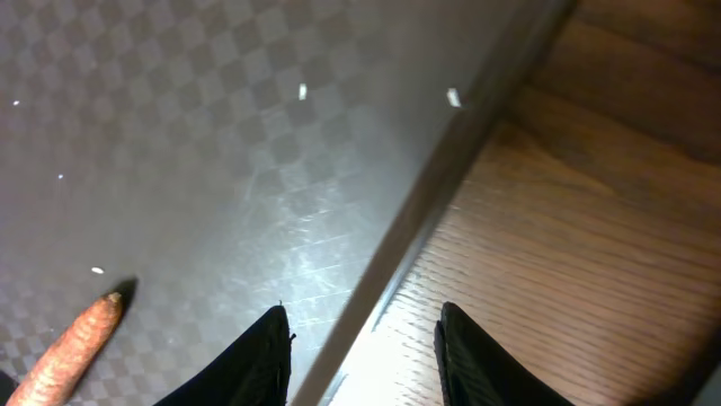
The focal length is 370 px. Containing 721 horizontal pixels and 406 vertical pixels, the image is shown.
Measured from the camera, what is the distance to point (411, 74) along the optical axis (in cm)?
14.1

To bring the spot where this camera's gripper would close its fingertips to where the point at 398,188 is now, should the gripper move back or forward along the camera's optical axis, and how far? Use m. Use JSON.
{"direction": "forward", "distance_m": 0.056}

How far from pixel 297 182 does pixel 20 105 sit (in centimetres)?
16.6

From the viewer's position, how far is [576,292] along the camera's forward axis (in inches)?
5.58

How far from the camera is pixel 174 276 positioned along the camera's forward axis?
0.630 ft

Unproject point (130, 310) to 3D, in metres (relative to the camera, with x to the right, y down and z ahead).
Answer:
(-0.128, 0.062, 0.205)

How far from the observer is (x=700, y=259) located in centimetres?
12.9

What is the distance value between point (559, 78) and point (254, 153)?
12.6cm

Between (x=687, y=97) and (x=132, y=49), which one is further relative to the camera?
(x=132, y=49)

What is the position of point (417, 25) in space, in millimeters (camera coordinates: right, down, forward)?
(23, -66, 137)

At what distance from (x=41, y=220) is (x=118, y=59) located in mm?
111

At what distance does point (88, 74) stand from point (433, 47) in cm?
16.9

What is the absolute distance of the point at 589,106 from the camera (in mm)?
129

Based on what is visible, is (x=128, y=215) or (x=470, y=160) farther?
(x=128, y=215)

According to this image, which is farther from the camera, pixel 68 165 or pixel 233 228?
pixel 68 165

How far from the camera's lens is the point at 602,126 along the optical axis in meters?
0.129

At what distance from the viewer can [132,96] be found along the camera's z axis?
17.7cm

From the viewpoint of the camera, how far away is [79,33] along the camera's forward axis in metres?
0.178

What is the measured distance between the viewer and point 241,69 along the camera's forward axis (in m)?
0.159

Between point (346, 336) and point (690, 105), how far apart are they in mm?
158

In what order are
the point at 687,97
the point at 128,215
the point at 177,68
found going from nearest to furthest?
the point at 687,97 → the point at 177,68 → the point at 128,215

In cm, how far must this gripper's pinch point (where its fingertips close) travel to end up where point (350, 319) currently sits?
7.6

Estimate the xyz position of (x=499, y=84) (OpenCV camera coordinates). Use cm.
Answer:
(5.2, -4.3, 13.4)

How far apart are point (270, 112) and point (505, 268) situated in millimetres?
118

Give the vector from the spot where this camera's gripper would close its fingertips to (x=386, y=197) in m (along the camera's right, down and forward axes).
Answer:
(0.013, -0.036, 0.058)

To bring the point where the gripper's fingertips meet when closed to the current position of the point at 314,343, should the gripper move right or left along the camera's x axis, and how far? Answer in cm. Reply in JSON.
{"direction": "left", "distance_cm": 2.0}

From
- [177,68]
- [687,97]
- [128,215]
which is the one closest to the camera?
[687,97]
